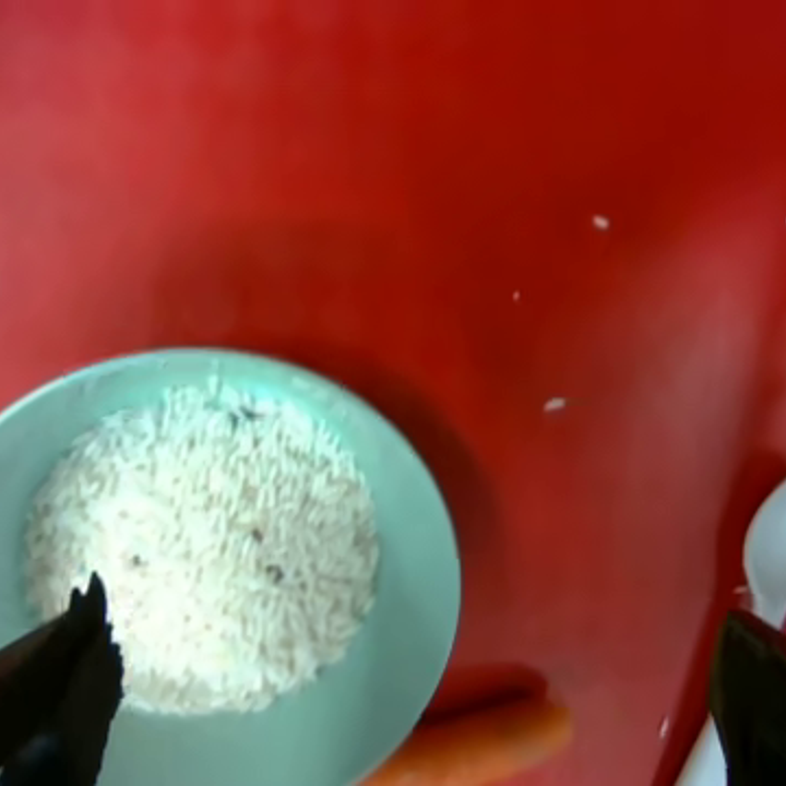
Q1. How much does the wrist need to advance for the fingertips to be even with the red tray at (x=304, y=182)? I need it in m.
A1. 0.123 m in the pointing direction.

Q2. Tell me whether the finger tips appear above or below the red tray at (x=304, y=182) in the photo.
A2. The finger tips appear below the red tray at (x=304, y=182) in the photo.

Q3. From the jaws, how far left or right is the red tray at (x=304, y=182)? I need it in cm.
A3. From here, 2.8 cm to the left.

